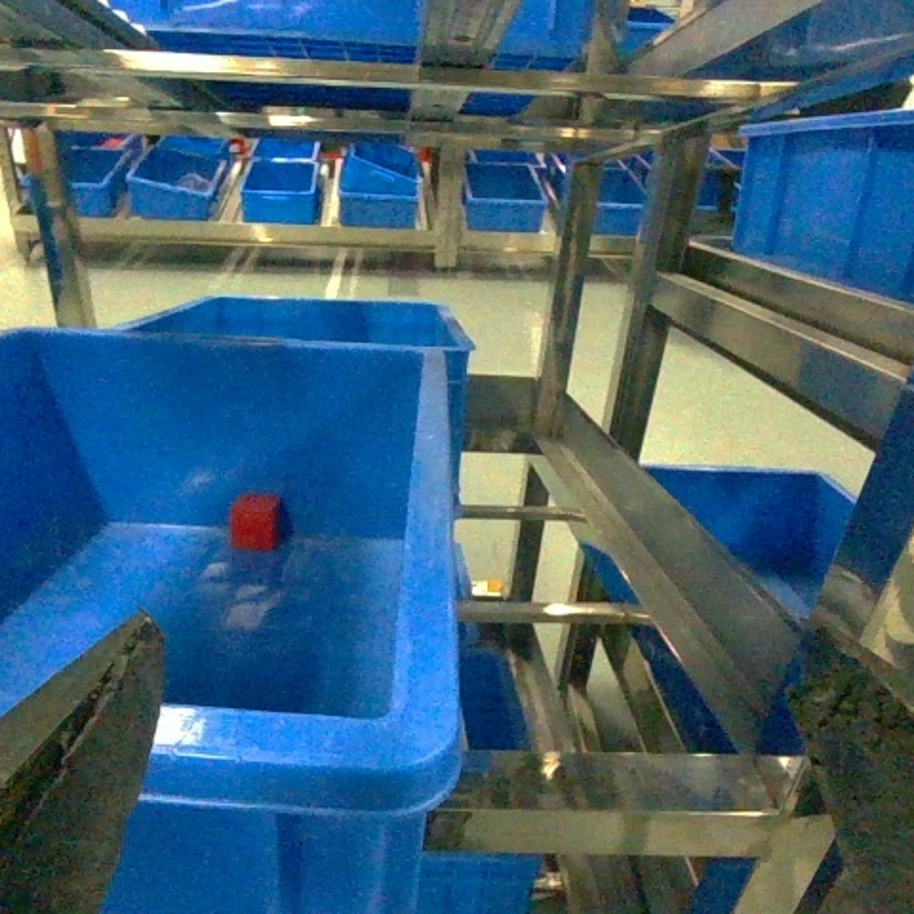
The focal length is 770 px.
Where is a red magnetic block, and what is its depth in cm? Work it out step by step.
Location: (254, 513)
Edges: (256, 494), (256, 549)
Span in pixels = 549 - 494 = 55 px
True span: about 4.6 cm
Depth = focal length * true span / span in pixels = 770 * 4.6 / 55 = 64.4 cm
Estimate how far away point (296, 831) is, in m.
0.191
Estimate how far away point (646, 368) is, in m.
1.008
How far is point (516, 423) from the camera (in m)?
1.089
